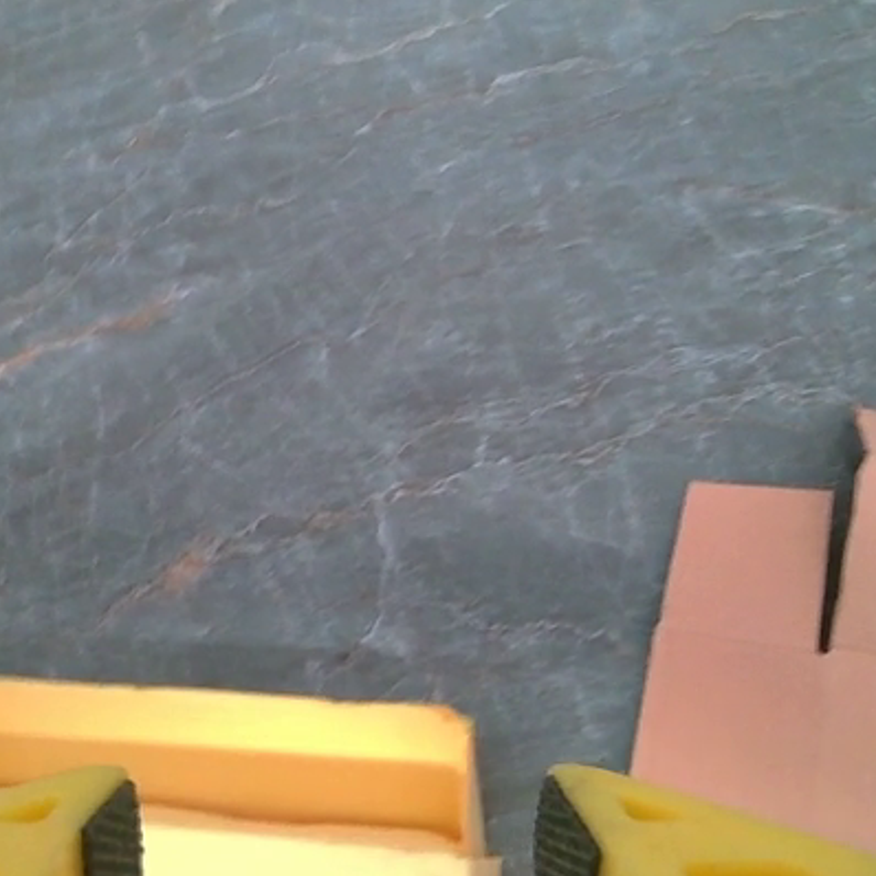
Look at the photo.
[request] What's the sideways correction so the jaws line up with the paper box @ [322, 874] (cm)? Digits only. Positive means left.
[reply] 0.3
[request] if the hand moves 2 centimeters straight ahead, does it still fall short of the paper box @ [322, 874]
[reply] Yes
